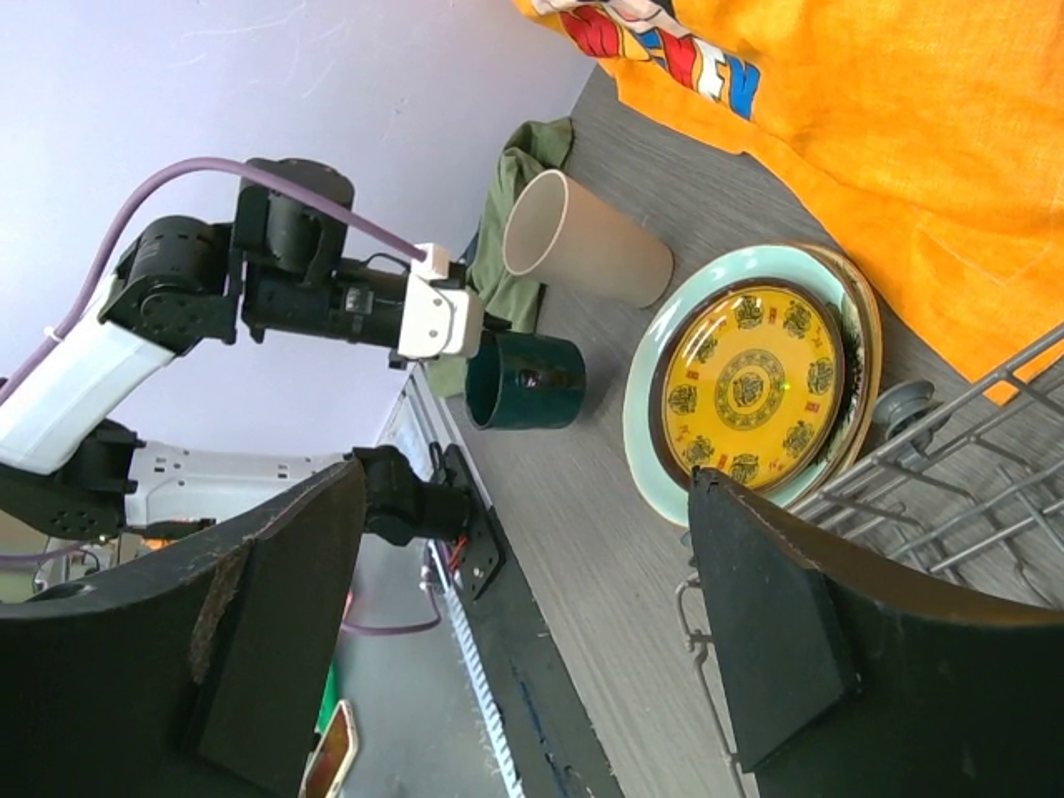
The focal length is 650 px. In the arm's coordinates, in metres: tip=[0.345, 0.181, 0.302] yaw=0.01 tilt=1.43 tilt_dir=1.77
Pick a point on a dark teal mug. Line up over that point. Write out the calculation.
Dark teal mug: pixel (526, 381)
Going straight down, the gripper lands at: (1008, 602)
Error right in the image ≈ -0.263 m
Error up in the image ≈ 0.200 m
Image right, in the arm's axes = (cos(yaw), sin(yaw)) = (cos(0.01), sin(0.01)) = (1.000, 0.010)
Image up, in the arm's axes = (-sin(yaw), cos(yaw)) = (-0.010, 1.000)
Move = error right · image right + error up · image up = -0.263 · (1.000, 0.010) + 0.200 · (-0.010, 1.000) = (-0.265, 0.197) m
Goal = tip + move = (0.345, 0.181) + (-0.265, 0.197) = (0.080, 0.378) m
Length of the move = √((-0.265)² + 0.197²) = 0.330 m
Lined up before the move (within 0.02 m)? 0.330 ≥ 0.02, so no
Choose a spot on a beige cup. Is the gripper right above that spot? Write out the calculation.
Beige cup: pixel (567, 240)
Going straight down, the gripper lands at: (1008, 602)
Error right in the image ≈ -0.175 m
Error up in the image ≈ 0.273 m
Image right, in the arm's axes = (cos(yaw), sin(yaw)) = (cos(0.01), sin(0.01)) = (1.000, 0.010)
Image up, in the arm's axes = (-sin(yaw), cos(yaw)) = (-0.010, 1.000)
Move = error right · image right + error up · image up = -0.175 · (1.000, 0.010) + 0.273 · (-0.010, 1.000) = (-0.178, 0.271) m
Goal = tip + move = (0.345, 0.181) + (-0.178, 0.271) = (0.167, 0.452) m
Length of the move = √((-0.178)² + 0.271²) = 0.324 m
Lined up (within 0.02 m)? 0.324 ≥ 0.02, so no
